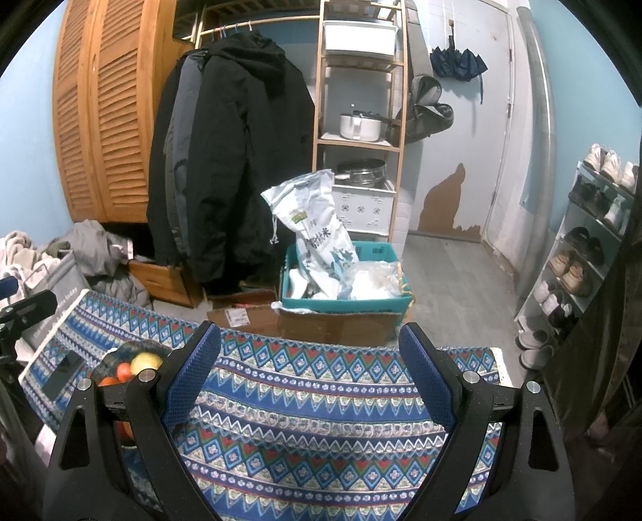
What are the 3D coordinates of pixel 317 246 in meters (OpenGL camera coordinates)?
(0.019, 0.033, -0.644)

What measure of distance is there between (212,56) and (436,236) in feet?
5.743

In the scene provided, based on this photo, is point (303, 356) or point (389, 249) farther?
point (389, 249)

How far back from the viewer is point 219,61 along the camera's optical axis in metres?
0.484

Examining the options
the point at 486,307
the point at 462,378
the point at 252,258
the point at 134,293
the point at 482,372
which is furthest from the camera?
the point at 486,307

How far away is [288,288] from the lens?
68.8 cm

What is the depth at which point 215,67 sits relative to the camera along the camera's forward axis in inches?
19.04

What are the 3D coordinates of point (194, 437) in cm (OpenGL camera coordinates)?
(-18.0, -27.6, -27.9)

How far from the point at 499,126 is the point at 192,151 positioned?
181.5 cm

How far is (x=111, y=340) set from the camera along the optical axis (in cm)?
43.2

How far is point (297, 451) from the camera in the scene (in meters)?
0.302

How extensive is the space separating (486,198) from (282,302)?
1.686m

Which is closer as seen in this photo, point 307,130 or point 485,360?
point 485,360

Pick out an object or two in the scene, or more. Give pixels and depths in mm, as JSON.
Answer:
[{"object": "bowl", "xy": [120, 353], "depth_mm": 377}]

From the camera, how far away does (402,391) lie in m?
0.387

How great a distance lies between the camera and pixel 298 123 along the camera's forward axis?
0.758 meters

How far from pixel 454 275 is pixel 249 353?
130.1 cm

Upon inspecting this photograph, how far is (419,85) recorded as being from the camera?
2.047ft
